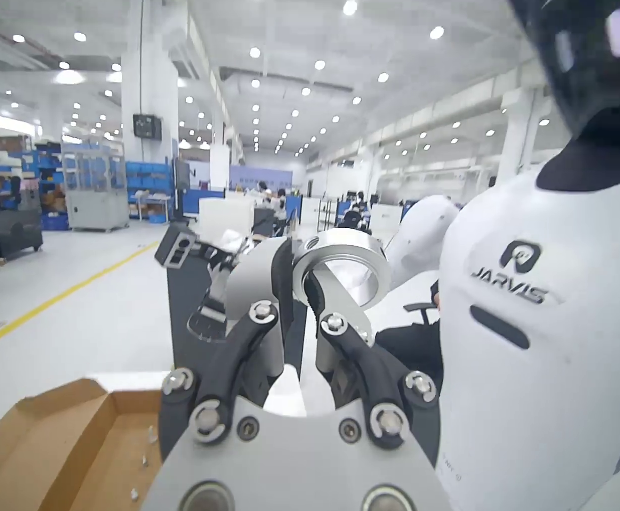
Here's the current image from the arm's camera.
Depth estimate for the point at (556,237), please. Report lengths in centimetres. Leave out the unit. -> 20.8
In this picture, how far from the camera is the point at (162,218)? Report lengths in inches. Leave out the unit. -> 255.9
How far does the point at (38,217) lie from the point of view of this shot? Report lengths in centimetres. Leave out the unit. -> 343.3
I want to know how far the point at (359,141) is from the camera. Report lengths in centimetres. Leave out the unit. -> 793.4
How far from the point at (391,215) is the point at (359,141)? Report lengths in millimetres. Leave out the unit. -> 2777
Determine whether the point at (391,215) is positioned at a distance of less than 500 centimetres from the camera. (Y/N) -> N
